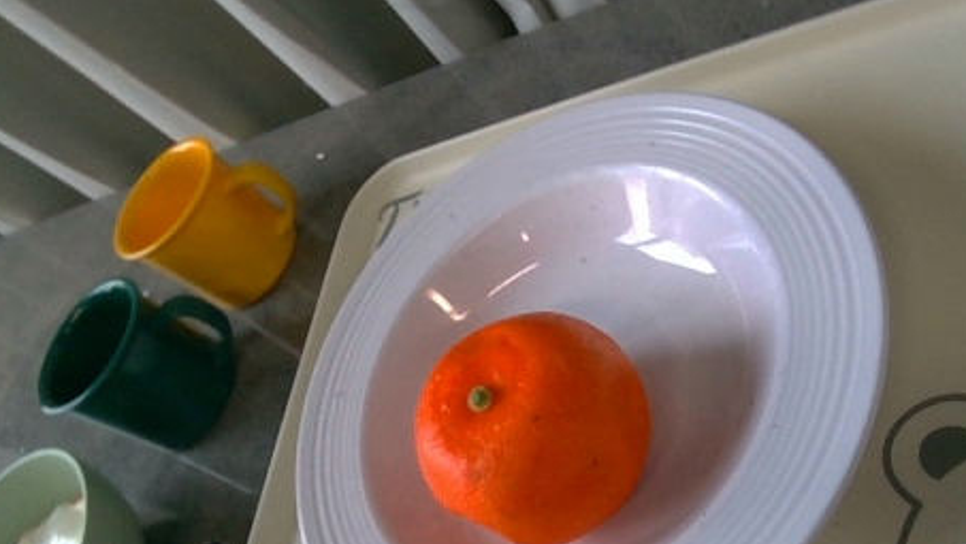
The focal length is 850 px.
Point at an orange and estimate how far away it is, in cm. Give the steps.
Location: (534, 412)
Edge pixels: (432, 375), (641, 476)
Span in pixels = √((641 − 432)² + (476 − 375)²) = 232 px
Physical span ≈ 7.2 cm
Distance from the camera = focal length × physical span ÷ span in pixels = 850 × 7.2 ÷ 232 = 26.4 cm
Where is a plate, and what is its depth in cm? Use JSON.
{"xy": [672, 220], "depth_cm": 30.5}
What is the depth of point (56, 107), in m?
0.60
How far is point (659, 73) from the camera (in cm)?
36.3
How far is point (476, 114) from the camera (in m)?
0.44
